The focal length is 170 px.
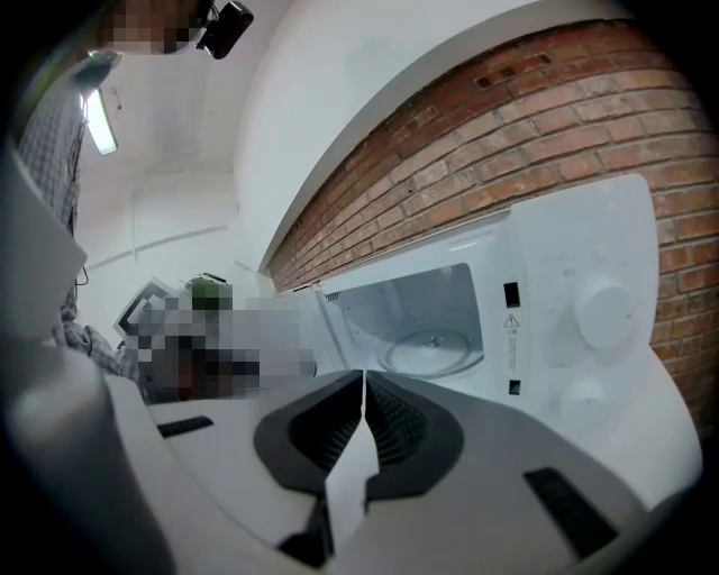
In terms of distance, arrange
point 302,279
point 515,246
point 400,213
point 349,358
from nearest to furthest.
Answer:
1. point 515,246
2. point 349,358
3. point 400,213
4. point 302,279

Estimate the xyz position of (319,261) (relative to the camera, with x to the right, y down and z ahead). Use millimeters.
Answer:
(-254, -144, 995)

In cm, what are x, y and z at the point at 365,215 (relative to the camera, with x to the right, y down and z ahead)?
(1.4, -27.4, 63.6)

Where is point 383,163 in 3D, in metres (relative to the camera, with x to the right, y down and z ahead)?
(0.074, -0.416, 0.505)

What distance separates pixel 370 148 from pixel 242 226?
2.235 metres

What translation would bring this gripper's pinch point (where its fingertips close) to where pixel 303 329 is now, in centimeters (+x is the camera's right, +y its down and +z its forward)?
(-10.8, 3.5, 21.5)

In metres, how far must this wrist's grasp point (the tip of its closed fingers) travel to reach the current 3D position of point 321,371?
0.271

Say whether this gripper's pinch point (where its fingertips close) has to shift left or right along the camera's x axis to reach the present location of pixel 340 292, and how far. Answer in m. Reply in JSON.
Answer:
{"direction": "left", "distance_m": 0.040}

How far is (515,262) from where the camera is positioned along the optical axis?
104mm

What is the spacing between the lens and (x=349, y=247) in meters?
0.760

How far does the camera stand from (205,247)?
168.1 centimetres

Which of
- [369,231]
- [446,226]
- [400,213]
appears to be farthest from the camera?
[369,231]

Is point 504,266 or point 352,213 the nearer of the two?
point 504,266

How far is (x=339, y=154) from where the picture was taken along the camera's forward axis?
529 millimetres

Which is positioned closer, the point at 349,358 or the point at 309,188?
the point at 349,358

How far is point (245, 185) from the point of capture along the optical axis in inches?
57.47

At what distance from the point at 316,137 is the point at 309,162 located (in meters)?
0.100

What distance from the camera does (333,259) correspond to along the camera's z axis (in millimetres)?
890

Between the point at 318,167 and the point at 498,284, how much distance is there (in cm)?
70.1

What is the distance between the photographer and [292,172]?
68.0 cm

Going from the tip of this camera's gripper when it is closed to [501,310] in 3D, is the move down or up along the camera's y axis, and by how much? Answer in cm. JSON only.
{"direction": "up", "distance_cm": 3.1}

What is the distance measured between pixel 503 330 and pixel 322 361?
322 millimetres

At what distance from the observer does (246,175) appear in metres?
1.353

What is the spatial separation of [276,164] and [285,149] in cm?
15.1

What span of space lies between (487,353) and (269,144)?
1365 mm

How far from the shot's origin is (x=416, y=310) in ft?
1.568

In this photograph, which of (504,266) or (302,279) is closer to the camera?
(504,266)
